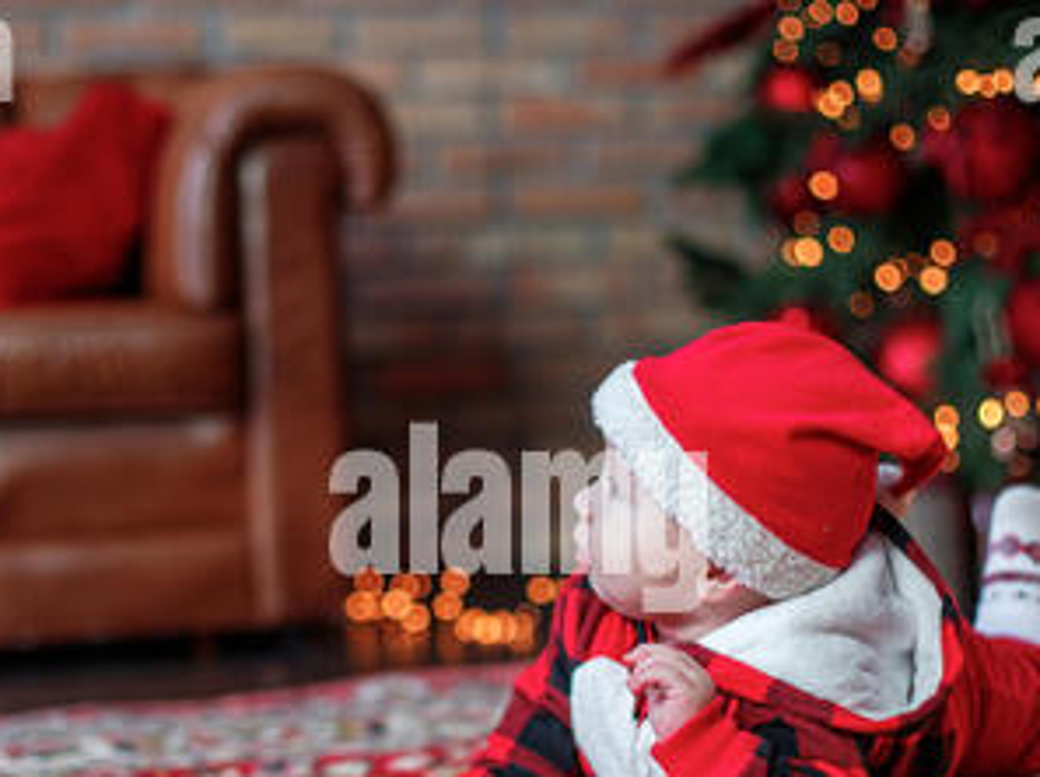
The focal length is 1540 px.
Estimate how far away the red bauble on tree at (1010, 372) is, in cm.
219.1
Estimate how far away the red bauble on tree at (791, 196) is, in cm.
253.1
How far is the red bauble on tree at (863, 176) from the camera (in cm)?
237.7
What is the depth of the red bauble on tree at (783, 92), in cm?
246.9
